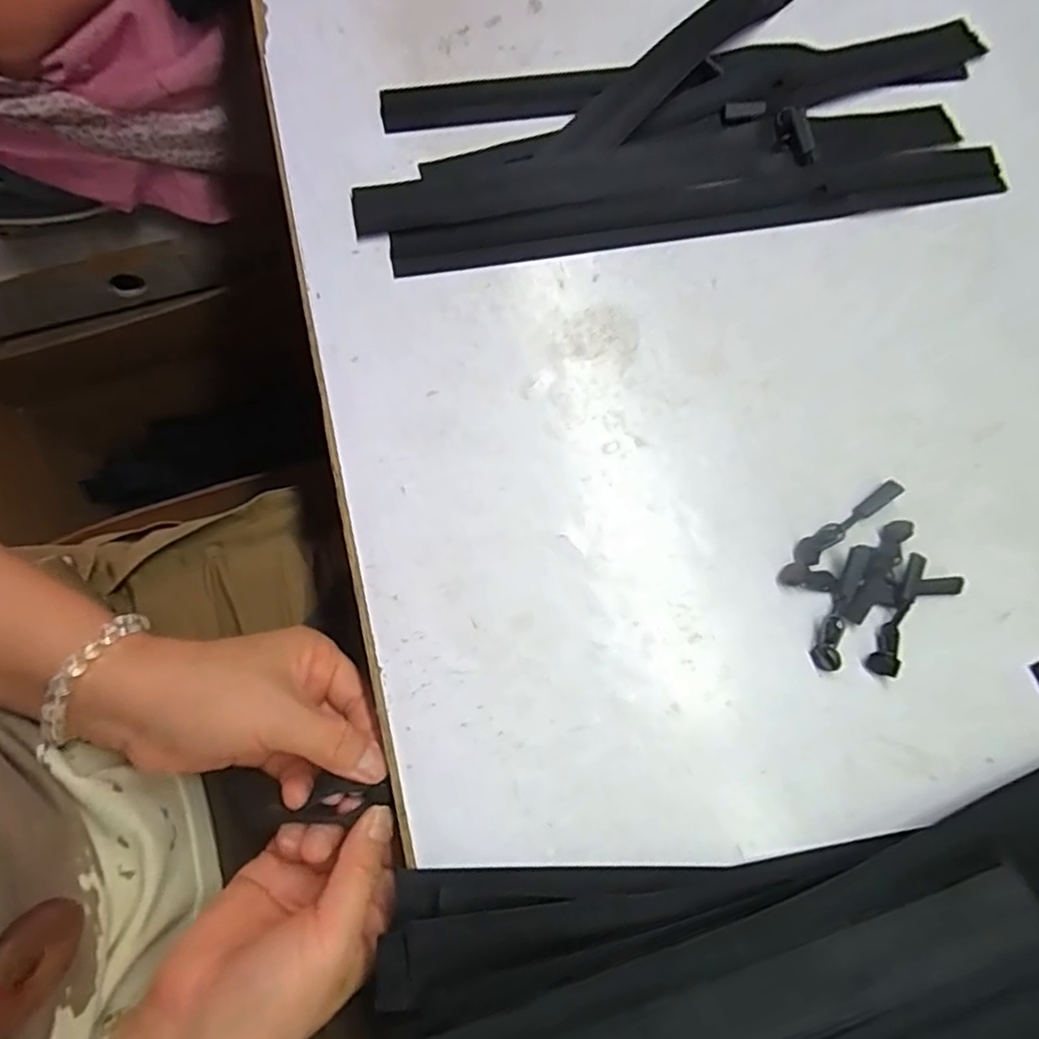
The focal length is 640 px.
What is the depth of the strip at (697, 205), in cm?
36.3
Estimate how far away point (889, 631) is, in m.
0.304
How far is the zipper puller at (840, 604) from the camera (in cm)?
30.9
